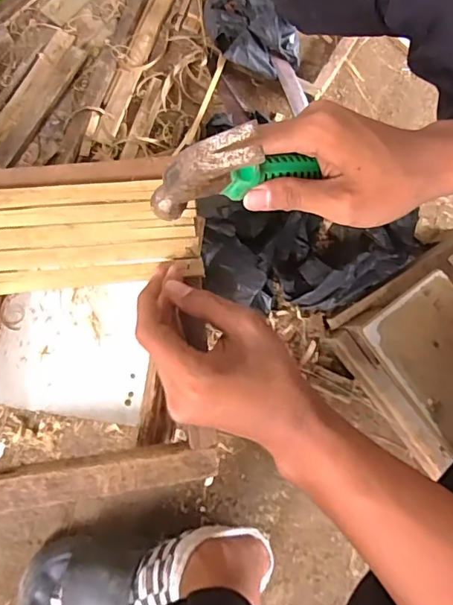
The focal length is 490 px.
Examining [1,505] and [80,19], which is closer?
[1,505]

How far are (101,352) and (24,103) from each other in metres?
0.508

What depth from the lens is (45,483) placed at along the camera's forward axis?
1.248ft

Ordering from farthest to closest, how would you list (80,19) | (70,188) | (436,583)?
(80,19)
(70,188)
(436,583)

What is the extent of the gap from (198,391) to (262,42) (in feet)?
1.889

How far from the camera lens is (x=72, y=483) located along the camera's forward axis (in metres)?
0.384

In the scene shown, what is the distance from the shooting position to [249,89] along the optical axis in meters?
0.747

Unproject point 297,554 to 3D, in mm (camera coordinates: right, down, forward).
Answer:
(84, 286, 724)

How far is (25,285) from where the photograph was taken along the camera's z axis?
37.5cm

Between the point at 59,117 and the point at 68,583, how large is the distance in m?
0.606

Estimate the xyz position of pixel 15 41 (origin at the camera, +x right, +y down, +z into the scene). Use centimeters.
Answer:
(-36.4, -44.0, 72.6)

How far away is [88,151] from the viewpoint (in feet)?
2.426

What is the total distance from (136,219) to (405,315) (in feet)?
0.897

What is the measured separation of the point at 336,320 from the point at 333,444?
0.382 m

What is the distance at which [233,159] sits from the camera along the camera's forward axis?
26.0cm

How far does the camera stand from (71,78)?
719 millimetres

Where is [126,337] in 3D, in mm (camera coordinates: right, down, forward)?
(-86, 22, 433)

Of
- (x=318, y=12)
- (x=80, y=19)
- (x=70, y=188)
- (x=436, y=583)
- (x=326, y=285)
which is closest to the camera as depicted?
(x=436, y=583)

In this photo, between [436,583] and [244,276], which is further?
[244,276]

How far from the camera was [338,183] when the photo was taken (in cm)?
29.4

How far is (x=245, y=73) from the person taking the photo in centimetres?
74.3

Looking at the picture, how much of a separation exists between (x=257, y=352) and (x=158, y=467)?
115mm
